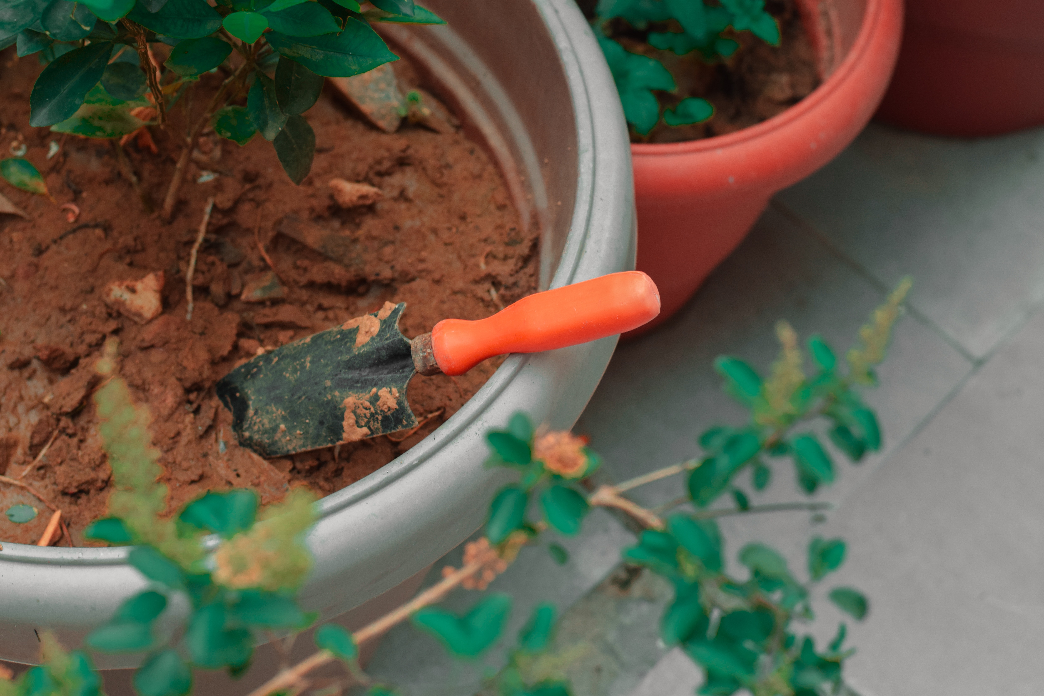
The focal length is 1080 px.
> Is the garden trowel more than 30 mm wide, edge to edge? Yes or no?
yes
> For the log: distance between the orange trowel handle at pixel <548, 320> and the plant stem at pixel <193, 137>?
approx. 287 mm
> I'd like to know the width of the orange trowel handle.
approx. 29 mm
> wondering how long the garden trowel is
approx. 261 mm
